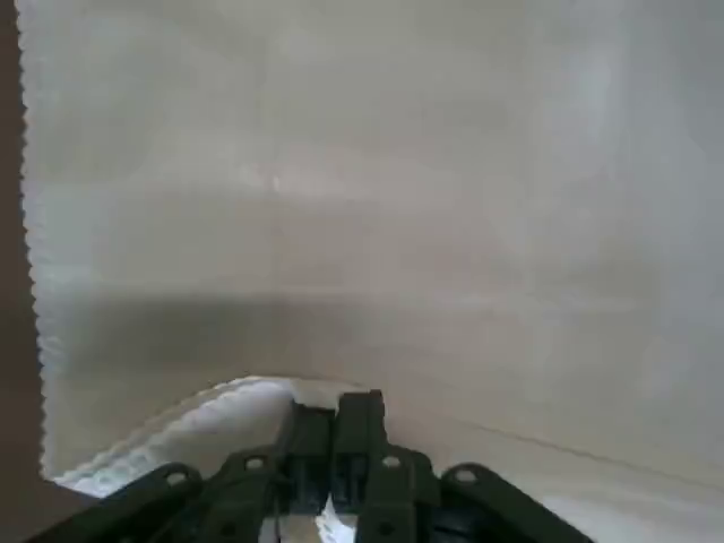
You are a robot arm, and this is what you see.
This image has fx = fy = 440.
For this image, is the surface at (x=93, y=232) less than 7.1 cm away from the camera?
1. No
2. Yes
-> 1.
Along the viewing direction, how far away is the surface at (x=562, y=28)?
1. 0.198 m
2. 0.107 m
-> 1.
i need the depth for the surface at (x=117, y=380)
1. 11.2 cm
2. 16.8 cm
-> 2.
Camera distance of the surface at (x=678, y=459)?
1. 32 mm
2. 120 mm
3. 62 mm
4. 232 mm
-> 4.
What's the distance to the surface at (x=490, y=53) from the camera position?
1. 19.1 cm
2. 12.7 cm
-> 1.
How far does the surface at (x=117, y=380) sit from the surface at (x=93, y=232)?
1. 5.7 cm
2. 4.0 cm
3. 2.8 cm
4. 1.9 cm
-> 1.
